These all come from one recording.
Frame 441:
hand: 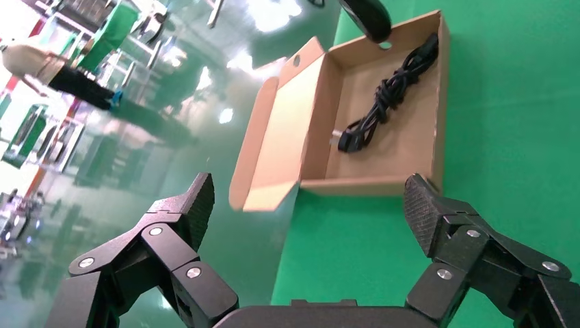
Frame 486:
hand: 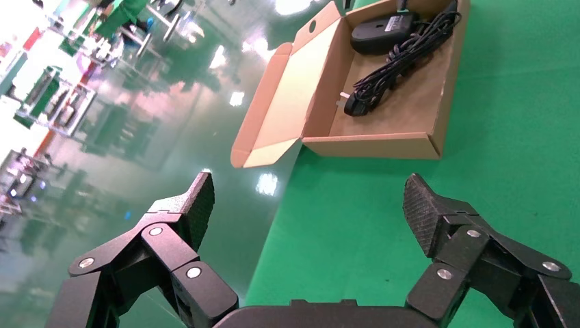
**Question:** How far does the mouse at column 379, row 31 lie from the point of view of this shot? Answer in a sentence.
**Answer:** In this image, the depth of the mouse at column 379, row 31 is roughly 0.440 metres.

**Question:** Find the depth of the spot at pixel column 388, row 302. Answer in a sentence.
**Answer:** The photo places the spot at pixel column 388, row 302 at a depth of 0.315 metres.

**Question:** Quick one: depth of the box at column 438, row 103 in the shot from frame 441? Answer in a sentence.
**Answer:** The depth of the box at column 438, row 103 in the shot from frame 441 is 0.331 metres.

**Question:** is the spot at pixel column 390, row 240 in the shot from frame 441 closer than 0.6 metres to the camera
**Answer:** Yes.

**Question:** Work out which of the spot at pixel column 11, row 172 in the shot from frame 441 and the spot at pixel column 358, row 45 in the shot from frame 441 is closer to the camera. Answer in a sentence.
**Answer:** Of the spot at pixel column 11, row 172 in the shot from frame 441 and the spot at pixel column 358, row 45 in the shot from frame 441, the shallower in depth is the spot at pixel column 358, row 45 in the shot from frame 441.

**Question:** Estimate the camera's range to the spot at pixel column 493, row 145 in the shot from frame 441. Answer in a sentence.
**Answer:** The depth of the spot at pixel column 493, row 145 in the shot from frame 441 is 0.319 metres.

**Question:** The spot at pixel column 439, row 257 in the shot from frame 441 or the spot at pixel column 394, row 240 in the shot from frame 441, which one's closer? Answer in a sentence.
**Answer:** From the camera's viewpoint, the closer of the spot at pixel column 394, row 240 in the shot from frame 441 and the spot at pixel column 439, row 257 in the shot from frame 441 is the spot at pixel column 439, row 257 in the shot from frame 441.

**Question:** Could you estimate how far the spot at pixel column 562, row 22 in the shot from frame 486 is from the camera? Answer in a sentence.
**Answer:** The distance from the camera to the spot at pixel column 562, row 22 in the shot from frame 486 is 0.326 metres.

